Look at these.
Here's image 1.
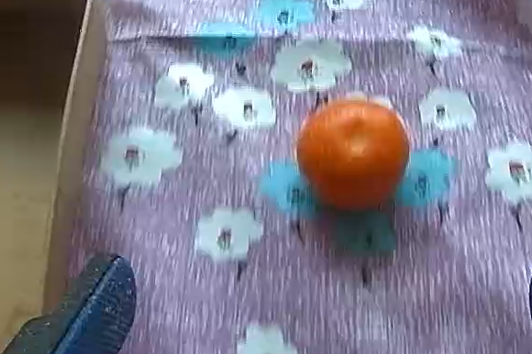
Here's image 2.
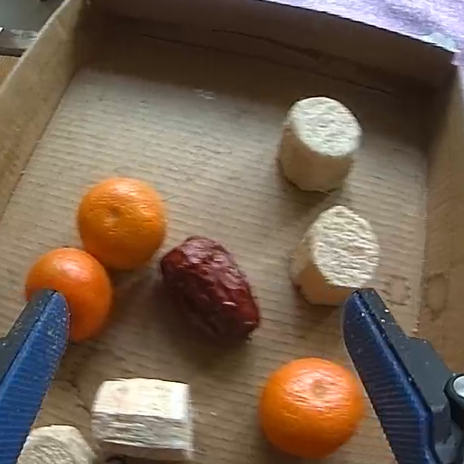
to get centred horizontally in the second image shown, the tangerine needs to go right.
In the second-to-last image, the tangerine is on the right.
